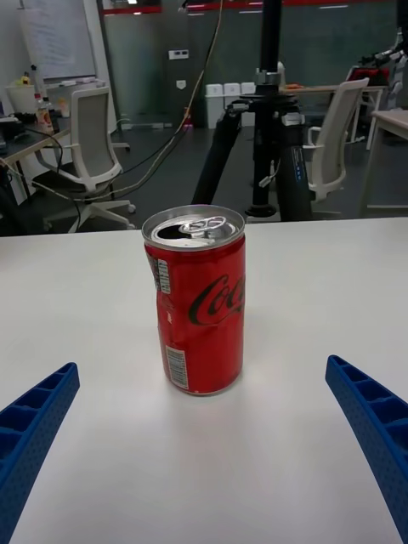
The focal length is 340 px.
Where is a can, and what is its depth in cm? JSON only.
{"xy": [199, 267], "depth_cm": 15.3}
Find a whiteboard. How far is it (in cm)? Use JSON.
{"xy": [57, 38], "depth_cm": 315.0}
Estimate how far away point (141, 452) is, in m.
0.173
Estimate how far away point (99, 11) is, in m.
5.621
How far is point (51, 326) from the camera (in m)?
0.265
